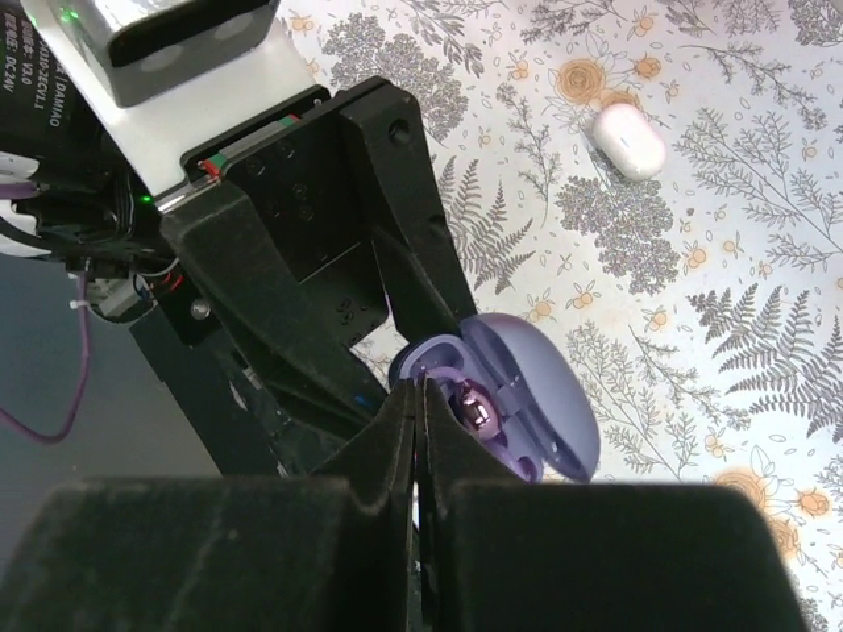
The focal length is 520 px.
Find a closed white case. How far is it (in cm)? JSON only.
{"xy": [628, 141], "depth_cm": 41.2}
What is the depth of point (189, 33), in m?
0.109
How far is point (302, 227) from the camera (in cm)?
16.5
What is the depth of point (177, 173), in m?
0.142
